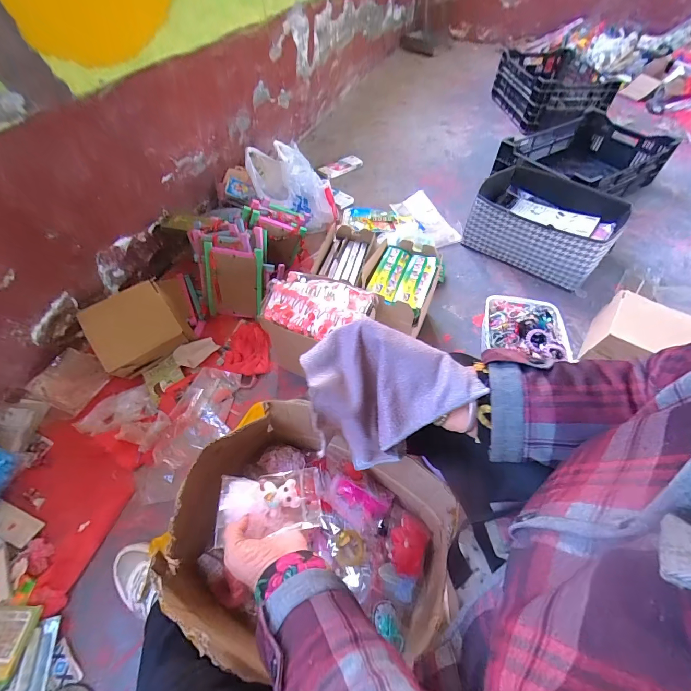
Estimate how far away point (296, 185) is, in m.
1.15
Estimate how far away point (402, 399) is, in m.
0.34
